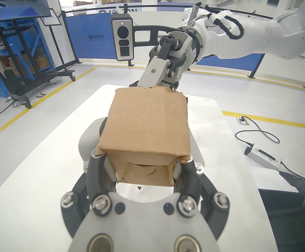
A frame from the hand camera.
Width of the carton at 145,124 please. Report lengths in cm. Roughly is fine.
~7 cm

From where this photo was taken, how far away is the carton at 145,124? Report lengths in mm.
~97 mm

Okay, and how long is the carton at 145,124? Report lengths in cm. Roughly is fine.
~10 cm

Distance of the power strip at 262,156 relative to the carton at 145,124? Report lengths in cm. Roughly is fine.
~135 cm

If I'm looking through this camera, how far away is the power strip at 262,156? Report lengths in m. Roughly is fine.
~0.94 m

